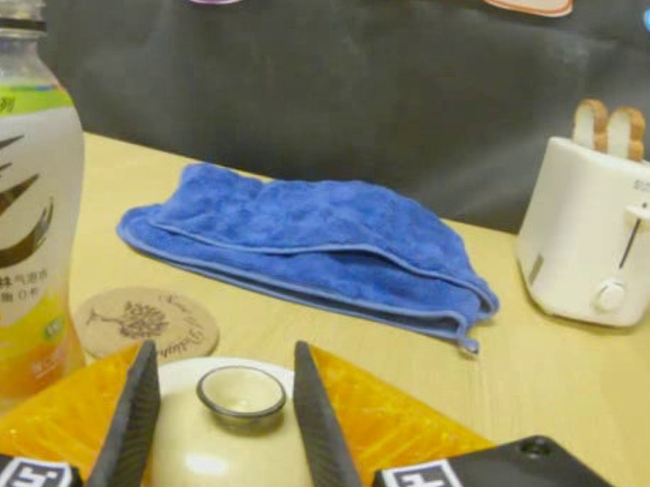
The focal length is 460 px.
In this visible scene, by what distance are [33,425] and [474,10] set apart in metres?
0.695

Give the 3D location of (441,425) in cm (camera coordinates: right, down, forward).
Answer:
(3.0, 5.2, 10.4)

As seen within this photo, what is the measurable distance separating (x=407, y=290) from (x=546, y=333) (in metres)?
0.141

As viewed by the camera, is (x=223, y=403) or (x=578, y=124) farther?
(x=578, y=124)

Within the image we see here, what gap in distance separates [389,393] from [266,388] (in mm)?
43

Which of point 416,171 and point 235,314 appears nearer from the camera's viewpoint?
point 235,314

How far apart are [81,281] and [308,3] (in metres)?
0.578

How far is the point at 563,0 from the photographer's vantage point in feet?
1.655

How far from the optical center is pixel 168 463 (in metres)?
0.115

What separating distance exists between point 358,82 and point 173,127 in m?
0.361

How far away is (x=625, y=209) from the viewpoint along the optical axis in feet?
1.077

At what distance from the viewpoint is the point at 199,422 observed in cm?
13.1

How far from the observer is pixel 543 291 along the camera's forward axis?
1.313 ft

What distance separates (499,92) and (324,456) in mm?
628

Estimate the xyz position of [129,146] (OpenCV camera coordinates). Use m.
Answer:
(-0.356, -0.196, 0.759)

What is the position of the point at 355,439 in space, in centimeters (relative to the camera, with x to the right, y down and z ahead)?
(0.9, 5.3, 10.0)

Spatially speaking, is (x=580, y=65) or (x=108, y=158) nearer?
(x=580, y=65)

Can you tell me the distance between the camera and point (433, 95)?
2.050ft

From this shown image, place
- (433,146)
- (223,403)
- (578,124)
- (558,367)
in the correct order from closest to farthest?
1. (223,403)
2. (558,367)
3. (578,124)
4. (433,146)

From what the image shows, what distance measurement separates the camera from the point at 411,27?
0.594 metres

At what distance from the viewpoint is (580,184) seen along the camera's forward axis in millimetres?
361

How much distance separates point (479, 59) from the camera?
1.913ft

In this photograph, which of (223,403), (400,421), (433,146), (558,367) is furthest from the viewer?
(433,146)
